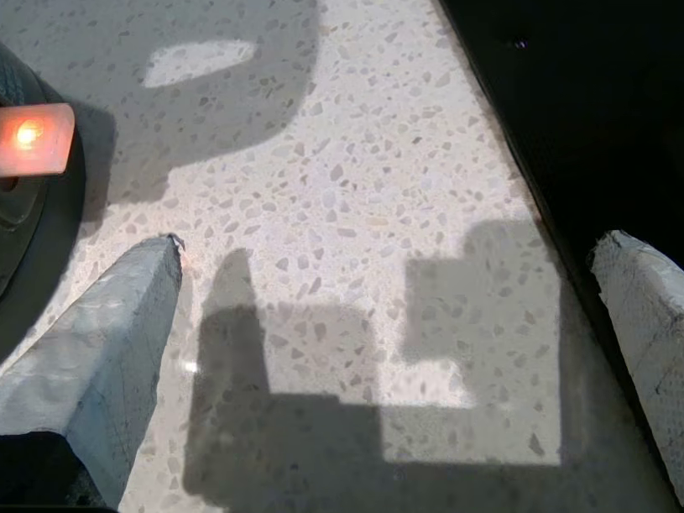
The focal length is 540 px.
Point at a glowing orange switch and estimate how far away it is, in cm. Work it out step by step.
Location: (17, 144)
Endpoints: (17, 107), (18, 176)
Apparent size = sqrt((18 - 17)^2 + (176 - 107)^2) = 69 px
Physical size ≈ 1.7 cm
Depth = focal length * physical size / apparent size = 540 * 1.7 / 69 = 13.3 cm
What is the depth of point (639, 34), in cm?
15.3
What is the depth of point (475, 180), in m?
0.150
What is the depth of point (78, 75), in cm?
19.1
